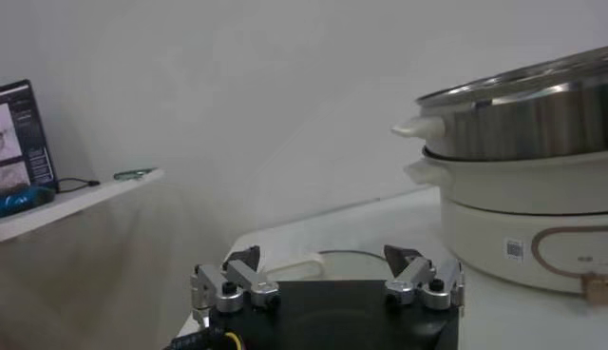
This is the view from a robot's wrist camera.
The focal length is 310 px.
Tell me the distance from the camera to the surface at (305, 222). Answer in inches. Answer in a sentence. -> The surface at (305, 222) sits about 28.7 in away.
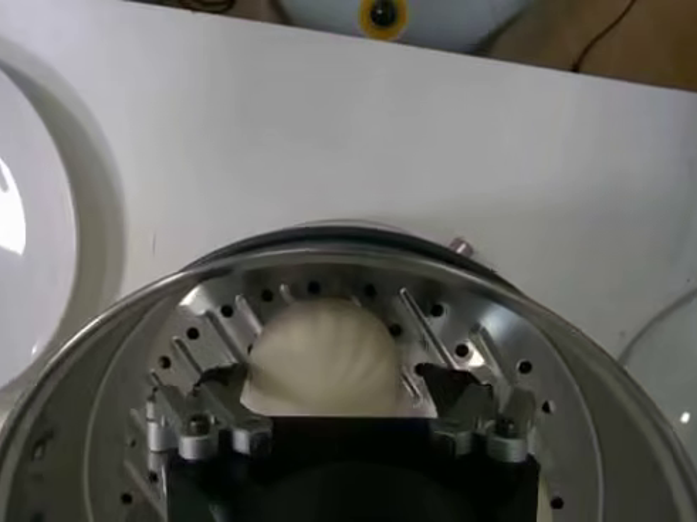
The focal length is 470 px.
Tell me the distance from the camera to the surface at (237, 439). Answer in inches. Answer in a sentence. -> The surface at (237, 439) sits about 5.7 in away.
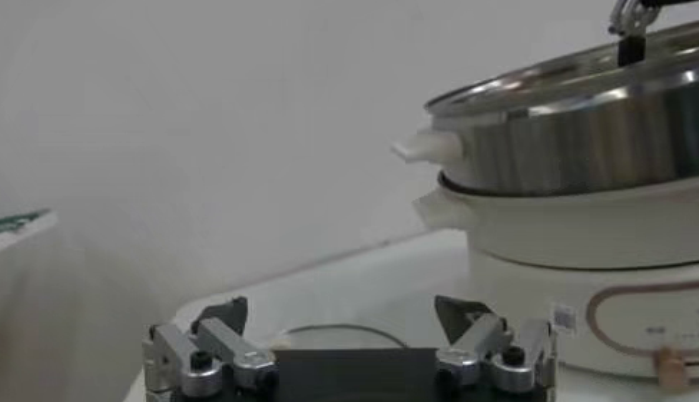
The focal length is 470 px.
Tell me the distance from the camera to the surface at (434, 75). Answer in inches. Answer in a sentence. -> The surface at (434, 75) sits about 28.4 in away.
